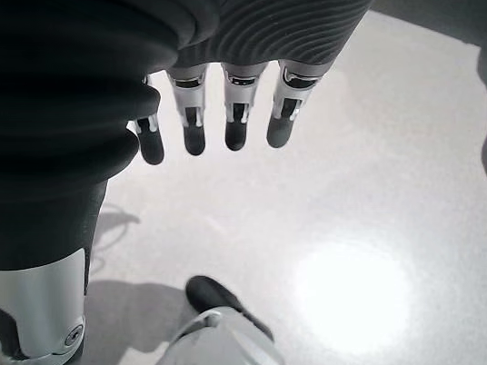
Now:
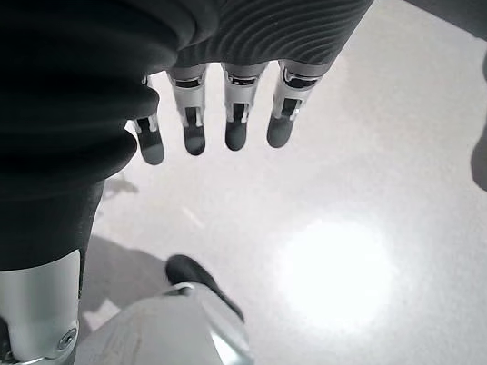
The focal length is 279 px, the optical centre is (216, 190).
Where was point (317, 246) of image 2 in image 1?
[340, 255]
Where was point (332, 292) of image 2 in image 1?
[362, 303]
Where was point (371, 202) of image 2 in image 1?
[388, 207]
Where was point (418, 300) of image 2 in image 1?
[451, 304]
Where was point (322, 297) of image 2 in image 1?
[351, 308]
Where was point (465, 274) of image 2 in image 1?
out of view
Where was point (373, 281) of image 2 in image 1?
[403, 288]
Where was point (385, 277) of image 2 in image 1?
[414, 282]
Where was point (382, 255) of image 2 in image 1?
[408, 260]
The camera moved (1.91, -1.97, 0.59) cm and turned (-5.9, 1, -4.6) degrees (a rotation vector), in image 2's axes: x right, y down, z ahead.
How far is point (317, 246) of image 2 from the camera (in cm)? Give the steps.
Same point in image 1: (340, 255)
Lens distortion: small
Without the rotation = (340, 255) rotated by (5.9, -1, 4.6) degrees = (328, 234)
Disparity in y = 234 - 246 = -12 px
Pixels from centre = 234 - 190 = 44 px
Depth = (focal length × move down - pixels from centre × move ahead) / disparity = (279 × (-1.97) - 44 × 0.59) / (-12) = (-549.63 - 25.96) / (-12) = -575.59 / (-12) = 48.0 cm
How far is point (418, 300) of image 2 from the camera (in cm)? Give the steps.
Same point in image 1: (451, 304)
Lens distortion: small
Without the rotation = (451, 304) rotated by (5.9, -1, 4.6) degrees = (426, 287)
Disparity in y = 287 - 300 = -13 px
Pixels from centre = 287 - 190 = 97 px
Depth = (focal length × move down - pixels from centre × move ahead) / disparity = (279 × (-1.97) - 97 × 0.59) / (-13) = (-549.63 - 57.23) / (-13) = -606.86 / (-13) = 46.7 cm
